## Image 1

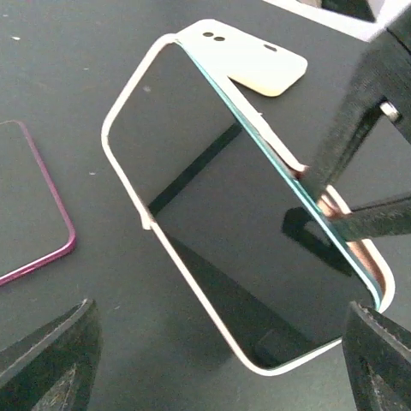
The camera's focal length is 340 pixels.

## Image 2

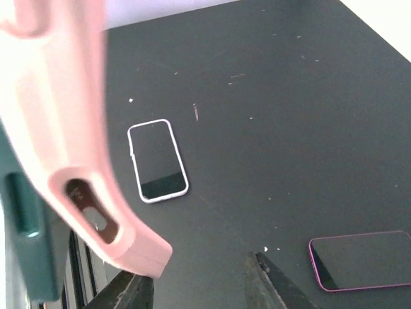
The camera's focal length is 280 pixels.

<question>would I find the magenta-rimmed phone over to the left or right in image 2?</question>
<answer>Right</answer>
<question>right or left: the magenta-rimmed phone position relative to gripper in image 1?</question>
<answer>Left</answer>
